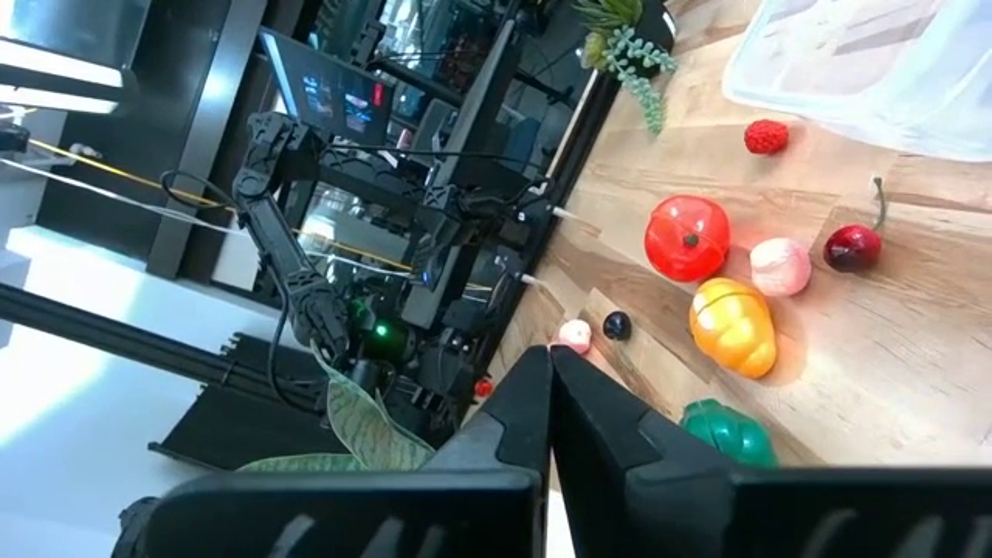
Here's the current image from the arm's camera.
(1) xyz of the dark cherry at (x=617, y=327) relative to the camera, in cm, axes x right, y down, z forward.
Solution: (9.4, 4.1, 42.6)
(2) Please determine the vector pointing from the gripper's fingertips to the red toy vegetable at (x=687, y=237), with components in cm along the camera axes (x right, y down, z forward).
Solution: (11.1, -4.6, 22.7)
